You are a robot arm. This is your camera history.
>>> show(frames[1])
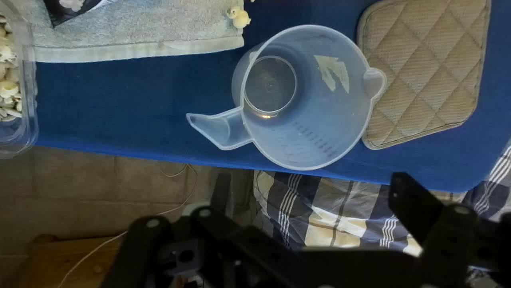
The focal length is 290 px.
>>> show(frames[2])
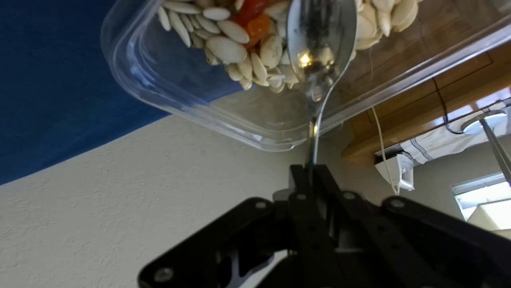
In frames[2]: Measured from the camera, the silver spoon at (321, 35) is 5.4 in away.
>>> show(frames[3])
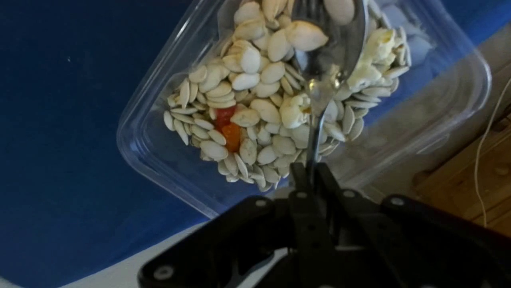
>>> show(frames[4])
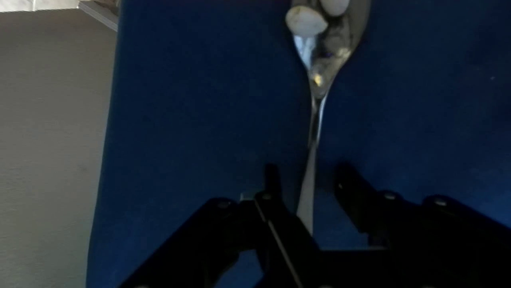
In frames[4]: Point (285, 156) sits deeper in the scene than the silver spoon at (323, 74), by 1.2 in.
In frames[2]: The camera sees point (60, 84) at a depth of 8.6 in.
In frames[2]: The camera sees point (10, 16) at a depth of 6.6 in.
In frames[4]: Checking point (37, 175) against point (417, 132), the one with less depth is point (417, 132).
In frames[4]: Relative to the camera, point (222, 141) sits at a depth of 7.1 in.
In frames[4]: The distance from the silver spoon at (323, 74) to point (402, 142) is 2.3 in.
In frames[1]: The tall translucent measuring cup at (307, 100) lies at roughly 15.2 in from the camera.
